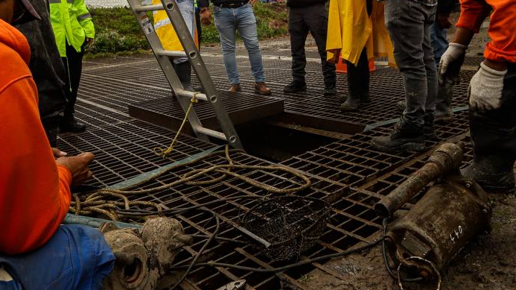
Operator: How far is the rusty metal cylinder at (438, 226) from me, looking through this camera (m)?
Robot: 1.469 m.
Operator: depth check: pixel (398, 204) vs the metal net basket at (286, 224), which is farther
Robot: The metal net basket at (286, 224).
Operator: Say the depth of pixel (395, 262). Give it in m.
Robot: 1.514 m.
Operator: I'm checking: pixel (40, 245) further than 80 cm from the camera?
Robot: Yes.
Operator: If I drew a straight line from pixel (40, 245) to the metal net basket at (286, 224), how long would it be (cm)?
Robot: 79.4 cm.
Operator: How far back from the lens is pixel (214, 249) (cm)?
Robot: 169.1 cm.
